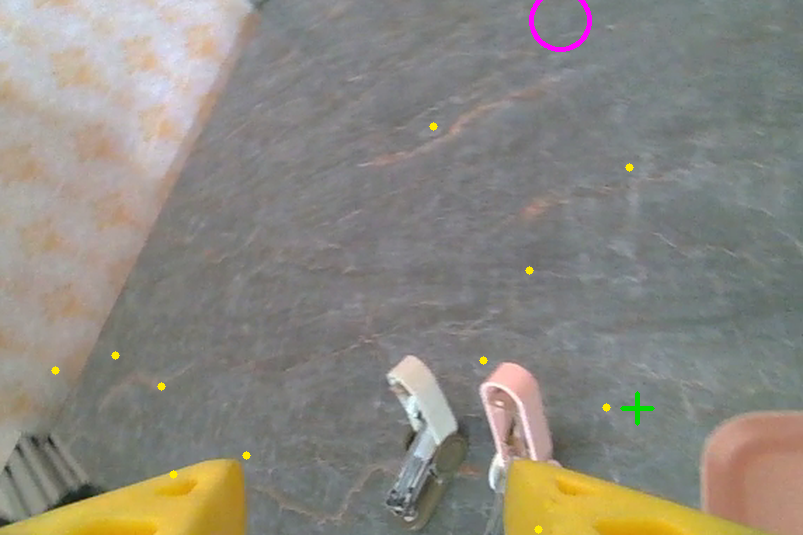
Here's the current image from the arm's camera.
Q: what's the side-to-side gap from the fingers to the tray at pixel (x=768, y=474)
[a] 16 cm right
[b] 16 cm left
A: [a]
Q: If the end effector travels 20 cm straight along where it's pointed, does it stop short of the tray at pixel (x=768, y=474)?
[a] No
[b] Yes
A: [a]
